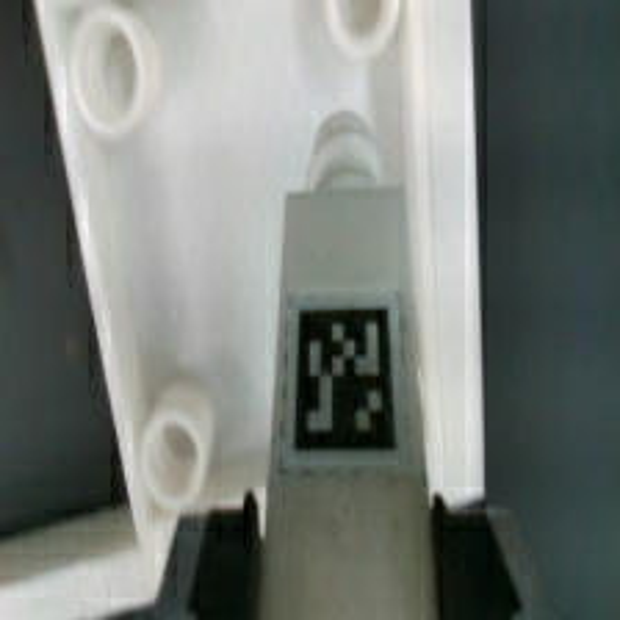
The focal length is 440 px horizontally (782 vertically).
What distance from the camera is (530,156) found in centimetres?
23.6

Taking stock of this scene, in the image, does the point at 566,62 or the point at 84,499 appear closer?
the point at 566,62

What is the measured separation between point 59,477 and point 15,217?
87 millimetres

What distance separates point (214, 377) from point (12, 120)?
0.12 metres

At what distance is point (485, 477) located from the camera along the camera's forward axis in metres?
0.27

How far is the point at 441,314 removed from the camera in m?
0.22

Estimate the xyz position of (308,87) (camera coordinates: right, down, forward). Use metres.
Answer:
(-0.003, -0.063, 0.224)

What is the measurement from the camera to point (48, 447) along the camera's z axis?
25.2 centimetres

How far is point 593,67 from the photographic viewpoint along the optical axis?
0.751 feet

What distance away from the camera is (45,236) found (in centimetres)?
23.1

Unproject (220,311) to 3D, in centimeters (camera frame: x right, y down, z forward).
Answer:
(-5.2, 0.2, 24.2)

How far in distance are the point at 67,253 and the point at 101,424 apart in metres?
0.06

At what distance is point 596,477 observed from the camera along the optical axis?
10.79 inches

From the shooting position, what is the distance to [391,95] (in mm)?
226

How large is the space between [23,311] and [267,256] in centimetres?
13.3

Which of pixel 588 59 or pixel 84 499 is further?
pixel 84 499

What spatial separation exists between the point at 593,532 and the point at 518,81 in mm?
173

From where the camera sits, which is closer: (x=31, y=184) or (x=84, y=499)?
(x=31, y=184)

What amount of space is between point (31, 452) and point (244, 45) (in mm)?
179

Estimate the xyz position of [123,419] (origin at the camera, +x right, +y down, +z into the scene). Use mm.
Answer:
(-99, 33, 227)

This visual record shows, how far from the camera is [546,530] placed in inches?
10.99
